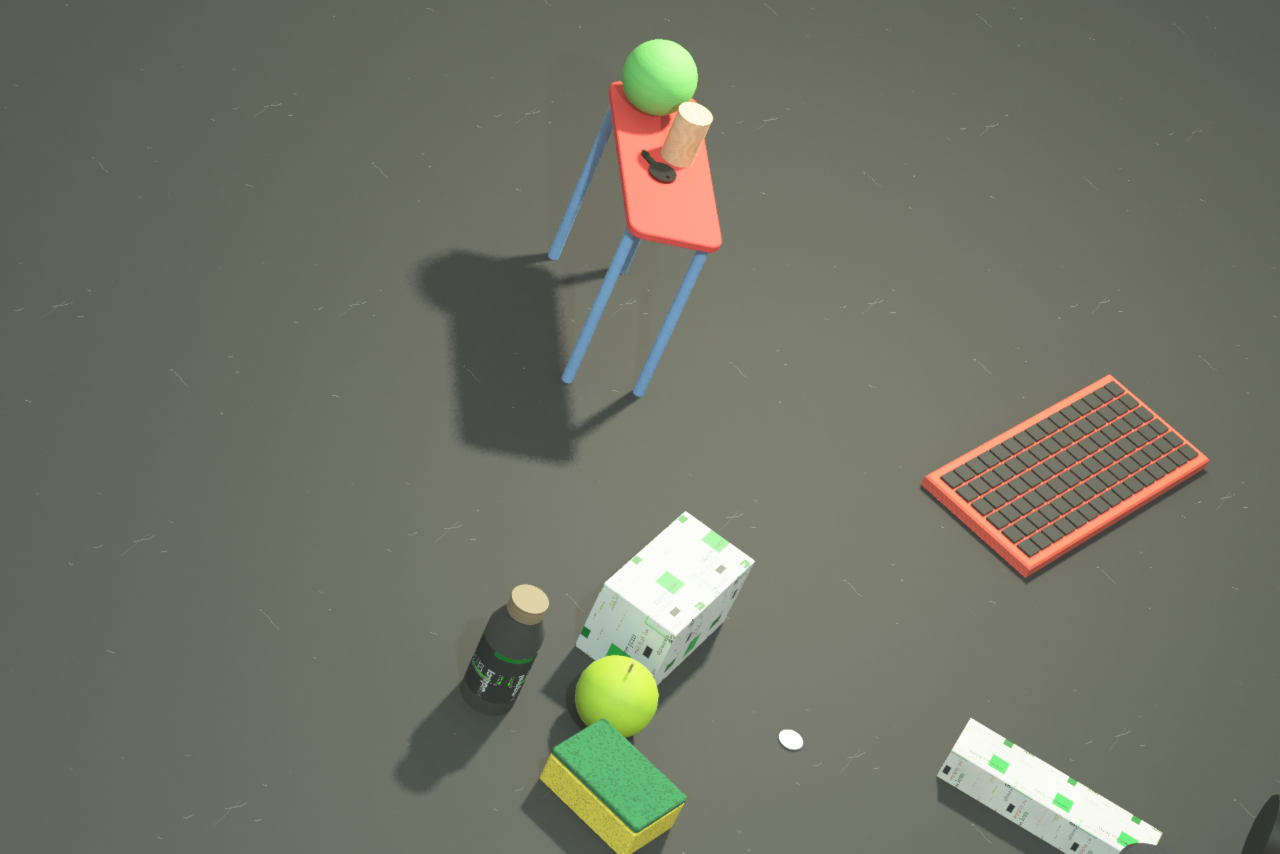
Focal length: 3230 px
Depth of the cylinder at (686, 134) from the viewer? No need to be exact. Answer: The estimated depth of the cylinder at (686, 134) from the camera is 2.8 m.
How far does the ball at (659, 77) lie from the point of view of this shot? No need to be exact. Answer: The range from the camera to the ball at (659, 77) is 2.8 m.
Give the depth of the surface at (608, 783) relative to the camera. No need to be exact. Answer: Seen from the camera, the surface at (608, 783) lies at a depth of 2.5 m.
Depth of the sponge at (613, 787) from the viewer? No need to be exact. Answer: The sponge at (613, 787) sits 2.5 m from the camera.
